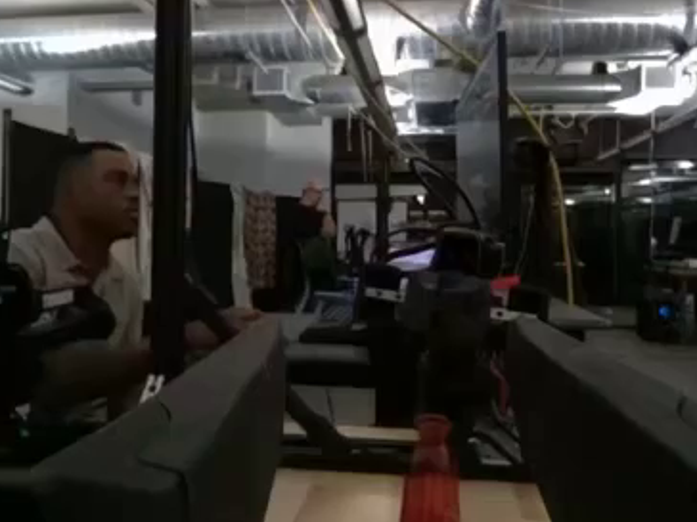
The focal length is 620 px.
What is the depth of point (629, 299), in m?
5.54
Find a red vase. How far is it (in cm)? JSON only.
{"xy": [433, 482], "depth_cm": 59.3}
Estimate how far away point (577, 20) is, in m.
4.38
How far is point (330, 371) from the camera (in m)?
1.13
